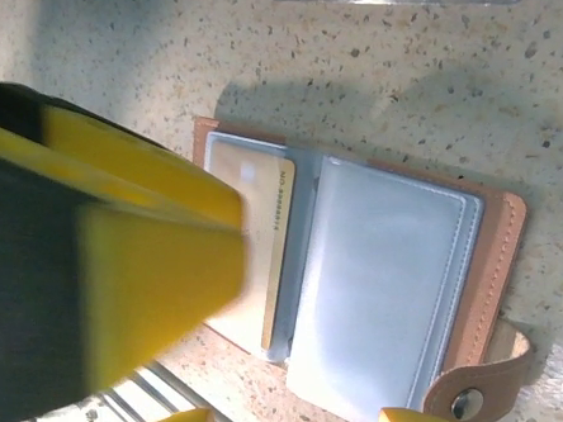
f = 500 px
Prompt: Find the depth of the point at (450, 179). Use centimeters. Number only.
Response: 16.6

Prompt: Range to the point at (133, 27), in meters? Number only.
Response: 0.286

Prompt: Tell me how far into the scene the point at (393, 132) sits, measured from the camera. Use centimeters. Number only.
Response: 18.0

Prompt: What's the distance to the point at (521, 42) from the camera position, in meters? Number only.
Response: 0.149

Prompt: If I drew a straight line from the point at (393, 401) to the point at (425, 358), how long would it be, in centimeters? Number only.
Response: 2.3

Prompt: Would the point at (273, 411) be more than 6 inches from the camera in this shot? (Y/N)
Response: Y.

